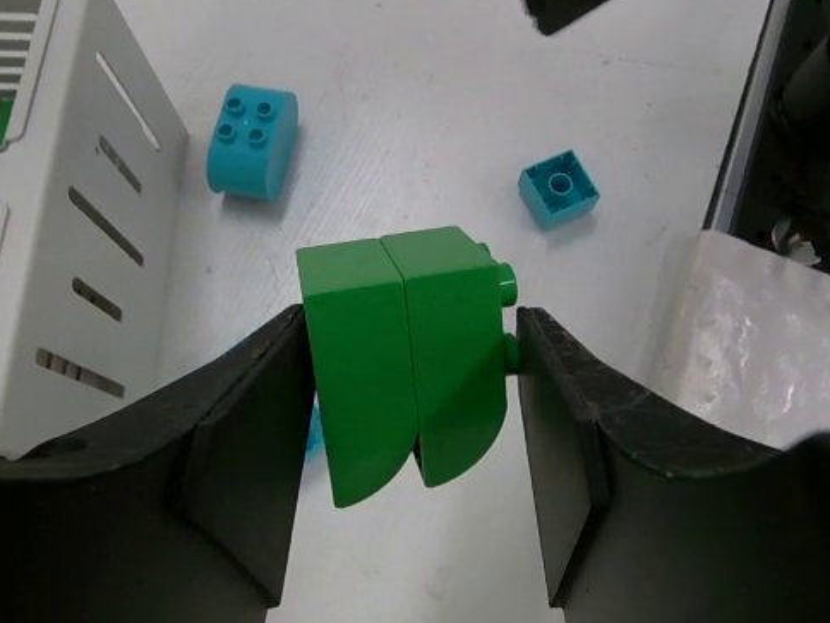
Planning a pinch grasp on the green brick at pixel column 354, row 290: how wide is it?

I'd say 0.7 inches.

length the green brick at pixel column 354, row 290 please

I'd guess 2.0 inches.

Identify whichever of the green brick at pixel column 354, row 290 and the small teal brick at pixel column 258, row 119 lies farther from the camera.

The small teal brick.

